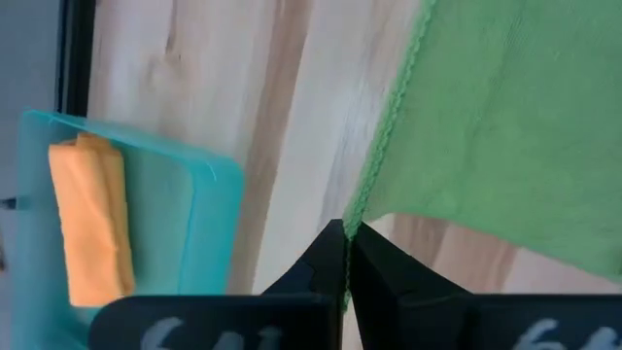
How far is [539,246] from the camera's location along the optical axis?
0.617 ft

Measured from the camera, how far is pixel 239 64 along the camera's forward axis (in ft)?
0.82

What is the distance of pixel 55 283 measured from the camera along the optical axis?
0.35m

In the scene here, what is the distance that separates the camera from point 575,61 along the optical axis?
0.540 feet

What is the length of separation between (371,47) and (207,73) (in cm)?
13.7

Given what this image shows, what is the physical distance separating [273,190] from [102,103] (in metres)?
0.20

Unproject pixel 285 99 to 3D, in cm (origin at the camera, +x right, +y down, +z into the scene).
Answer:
(-2.2, -6.0, 24.1)

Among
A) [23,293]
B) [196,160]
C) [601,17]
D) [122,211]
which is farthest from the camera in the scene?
[23,293]

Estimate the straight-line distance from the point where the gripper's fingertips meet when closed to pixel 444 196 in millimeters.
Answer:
113

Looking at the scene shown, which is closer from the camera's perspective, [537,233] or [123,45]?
[537,233]

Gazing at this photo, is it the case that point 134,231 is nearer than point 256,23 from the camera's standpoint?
No

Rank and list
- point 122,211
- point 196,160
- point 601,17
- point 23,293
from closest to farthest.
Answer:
point 601,17 → point 196,160 → point 122,211 → point 23,293

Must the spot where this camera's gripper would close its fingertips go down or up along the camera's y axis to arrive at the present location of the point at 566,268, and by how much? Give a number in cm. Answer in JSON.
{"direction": "down", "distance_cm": 3.5}

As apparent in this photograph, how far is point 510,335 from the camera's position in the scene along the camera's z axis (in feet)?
0.12

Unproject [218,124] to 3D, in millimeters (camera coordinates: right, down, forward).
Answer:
(-80, -45, 264)

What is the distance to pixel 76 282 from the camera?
27.4cm

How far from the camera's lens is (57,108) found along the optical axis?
1.069 feet

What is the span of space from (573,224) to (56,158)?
14.62 inches

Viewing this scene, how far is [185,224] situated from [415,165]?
0.696ft

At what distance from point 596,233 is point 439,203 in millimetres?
84

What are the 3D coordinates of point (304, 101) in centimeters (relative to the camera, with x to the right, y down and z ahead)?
(-0.7, -5.7, 23.5)

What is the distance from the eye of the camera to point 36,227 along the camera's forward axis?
34.1 cm

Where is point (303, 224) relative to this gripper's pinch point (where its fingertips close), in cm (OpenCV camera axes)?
(-1.8, 1.7, 13.9)

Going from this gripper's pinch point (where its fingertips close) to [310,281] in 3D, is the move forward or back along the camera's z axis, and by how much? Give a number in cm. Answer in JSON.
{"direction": "back", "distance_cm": 4.6}

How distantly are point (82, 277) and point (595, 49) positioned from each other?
40.0 cm

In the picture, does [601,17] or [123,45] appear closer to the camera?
[601,17]

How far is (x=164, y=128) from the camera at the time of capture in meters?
0.28
